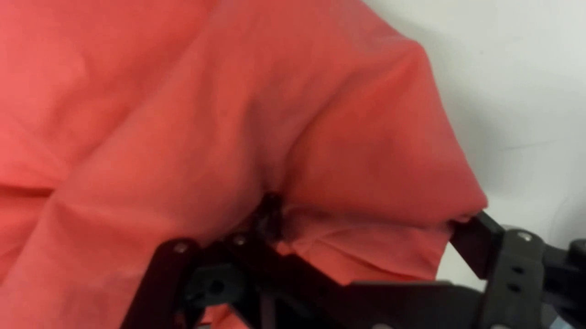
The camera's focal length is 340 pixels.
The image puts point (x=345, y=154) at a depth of 5.1 in.
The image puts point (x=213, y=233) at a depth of 5.1 in.
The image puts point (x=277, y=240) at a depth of 5.8 in.
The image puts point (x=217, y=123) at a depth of 4.6 in.
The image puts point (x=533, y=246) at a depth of 4.4 in.
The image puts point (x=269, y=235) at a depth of 5.6 in.
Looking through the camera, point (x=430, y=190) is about 5.0 in away.
